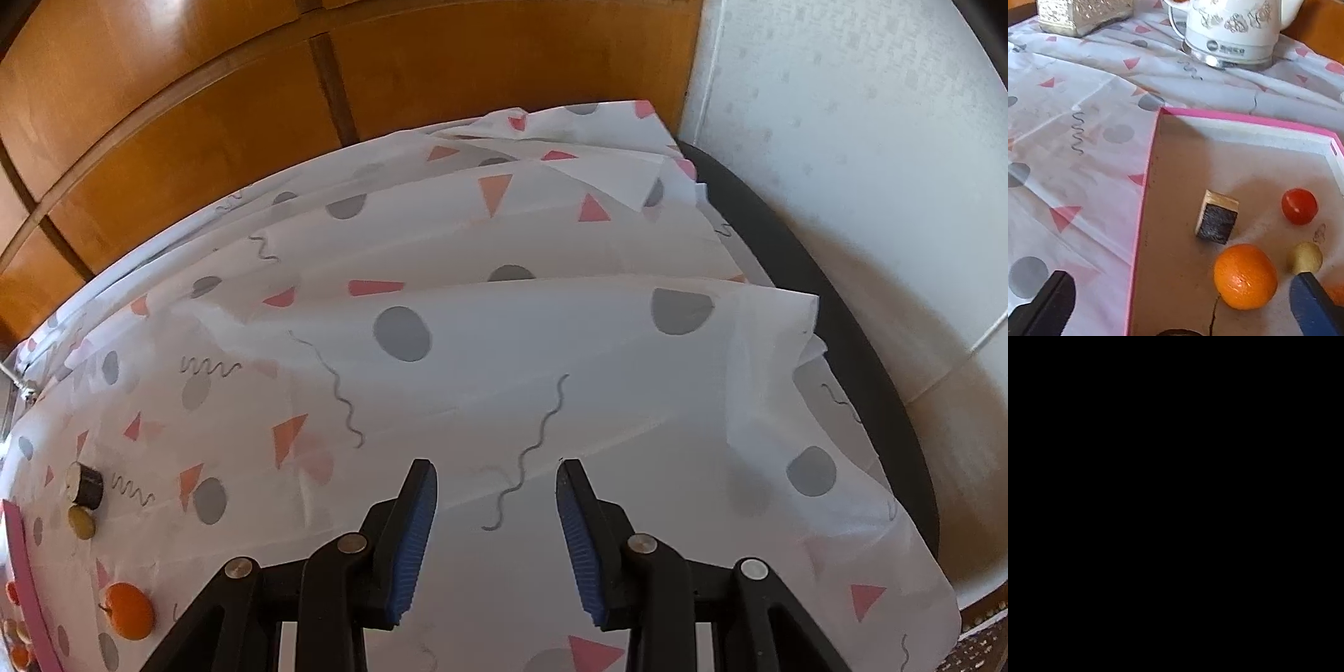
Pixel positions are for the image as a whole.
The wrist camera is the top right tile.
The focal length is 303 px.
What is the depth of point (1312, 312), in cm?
8.7
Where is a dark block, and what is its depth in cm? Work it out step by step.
Location: (1217, 217)
Endpoints: (1209, 241), (1224, 195)
Size in pixels = √((1224 - 1209)² + (241 - 195)²) = 48 px
Real size ≈ 3.3 cm
Depth = focal length × real size / size in pixels = 303 × 3.3 / 48 = 20.8 cm
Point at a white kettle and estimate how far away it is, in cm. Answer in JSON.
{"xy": [1233, 14], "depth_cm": 36.9}
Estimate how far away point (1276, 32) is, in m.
0.407
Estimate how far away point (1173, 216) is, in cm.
22.9
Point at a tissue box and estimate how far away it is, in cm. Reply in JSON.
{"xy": [1085, 3], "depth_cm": 44.3}
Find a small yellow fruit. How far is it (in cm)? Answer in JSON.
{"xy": [1305, 256], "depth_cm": 19.1}
